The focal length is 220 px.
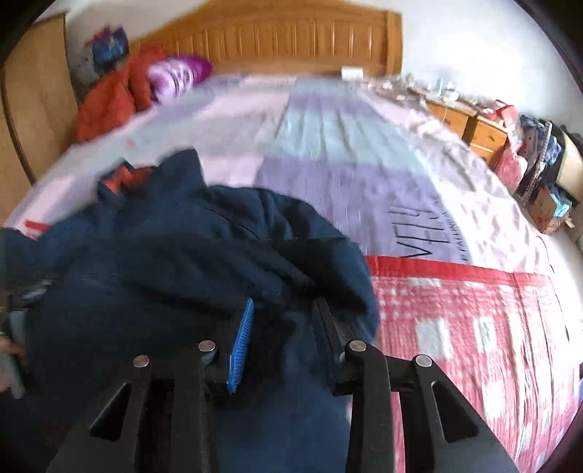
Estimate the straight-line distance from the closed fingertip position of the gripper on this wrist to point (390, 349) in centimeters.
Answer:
10.0

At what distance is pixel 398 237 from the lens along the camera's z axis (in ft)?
0.785

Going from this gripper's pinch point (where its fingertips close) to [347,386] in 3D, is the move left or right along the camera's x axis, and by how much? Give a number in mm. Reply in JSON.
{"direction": "right", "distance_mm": 19}

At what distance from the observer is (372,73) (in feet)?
3.474

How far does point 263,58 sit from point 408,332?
1605mm

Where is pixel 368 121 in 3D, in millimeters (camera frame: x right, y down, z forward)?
(225, -342, 524)

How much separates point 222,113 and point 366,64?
3.687ft

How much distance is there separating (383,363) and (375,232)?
0.202 m

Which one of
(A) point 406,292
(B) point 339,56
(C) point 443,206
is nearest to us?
(A) point 406,292

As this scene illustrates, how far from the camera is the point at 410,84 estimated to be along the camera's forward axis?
3.300 ft

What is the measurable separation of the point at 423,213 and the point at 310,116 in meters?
0.416

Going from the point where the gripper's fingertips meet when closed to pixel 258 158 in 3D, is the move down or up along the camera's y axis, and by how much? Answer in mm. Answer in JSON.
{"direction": "up", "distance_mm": 186}

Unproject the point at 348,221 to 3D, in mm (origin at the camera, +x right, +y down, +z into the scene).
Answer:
(72, -28, 259)

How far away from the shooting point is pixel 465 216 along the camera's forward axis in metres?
0.272

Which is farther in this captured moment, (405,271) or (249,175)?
(249,175)

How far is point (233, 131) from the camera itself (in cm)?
47.2

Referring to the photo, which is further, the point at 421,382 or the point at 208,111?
the point at 208,111

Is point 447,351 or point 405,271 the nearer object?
point 447,351

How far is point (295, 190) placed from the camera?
301mm

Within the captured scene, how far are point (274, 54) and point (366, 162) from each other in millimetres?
1306

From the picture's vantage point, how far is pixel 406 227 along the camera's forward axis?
0.819ft

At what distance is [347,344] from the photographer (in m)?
0.075

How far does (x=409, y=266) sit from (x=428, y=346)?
0.089m

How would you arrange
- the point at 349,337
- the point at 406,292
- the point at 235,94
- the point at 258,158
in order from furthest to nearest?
1. the point at 235,94
2. the point at 258,158
3. the point at 406,292
4. the point at 349,337

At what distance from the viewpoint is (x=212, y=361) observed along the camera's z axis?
0.066 metres

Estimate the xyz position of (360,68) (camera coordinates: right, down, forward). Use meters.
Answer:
(0.465, -1.132, 1.043)

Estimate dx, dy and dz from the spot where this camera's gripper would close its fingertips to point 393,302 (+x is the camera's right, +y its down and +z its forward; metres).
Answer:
(0.096, 0.017, 0.055)
